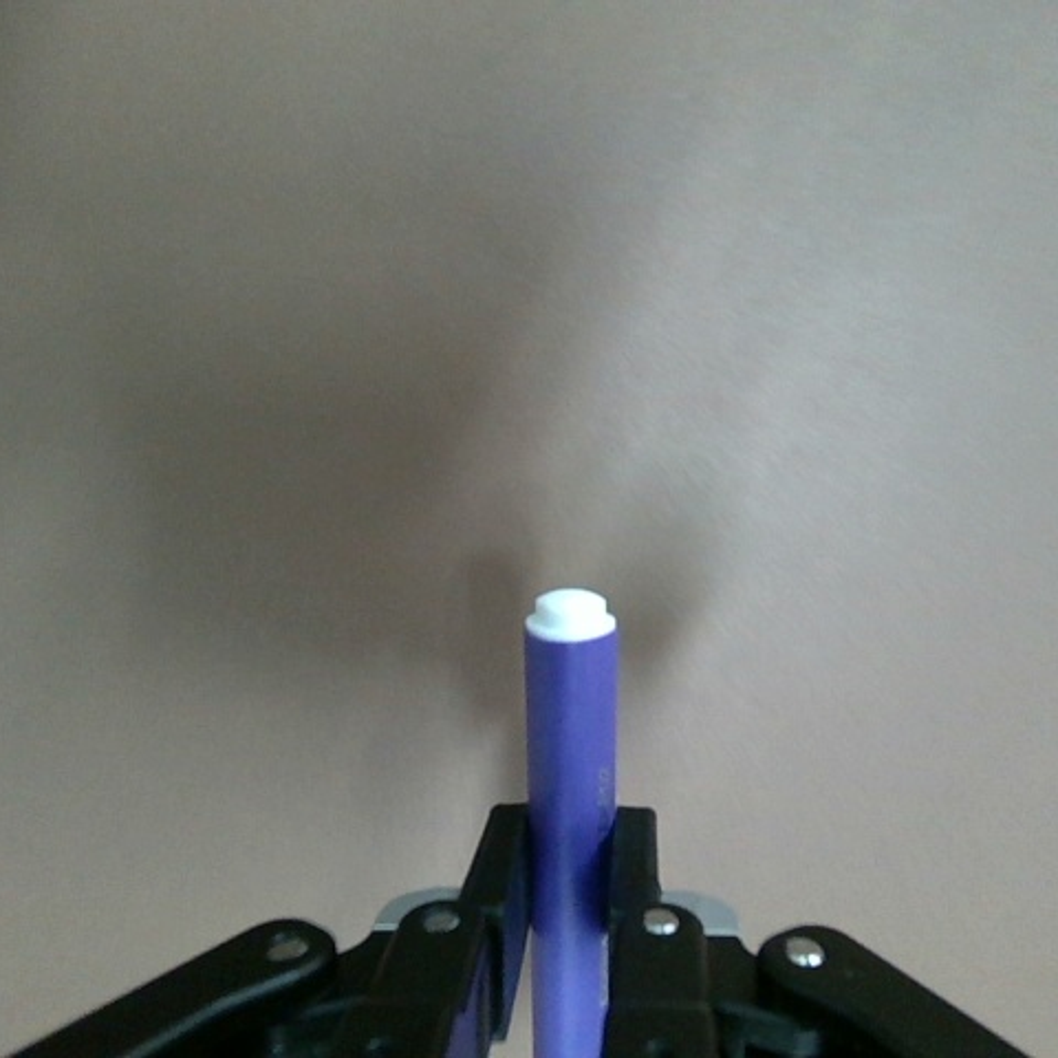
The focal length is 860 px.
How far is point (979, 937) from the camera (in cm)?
22.1
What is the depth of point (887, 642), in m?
0.200
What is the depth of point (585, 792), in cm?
14.3
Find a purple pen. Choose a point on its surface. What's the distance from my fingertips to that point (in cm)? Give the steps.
Where the fingertips would meet: at (570, 861), depth: about 16.4 cm
Purple pen: at (569, 629), depth: about 13.8 cm
Forward = object depth - fingertip depth = 13.8 - 16.4 = -2.6 cm
Right of the fingertips: about 0.2 cm
Down from the fingertips: about -4.8 cm
Straight-line distance = sqrt(forward^2 + right^2 + down^2) = sqrt((-2.6)^2 + 0.2^2 + (-4.8)^2) = 5.5 cm
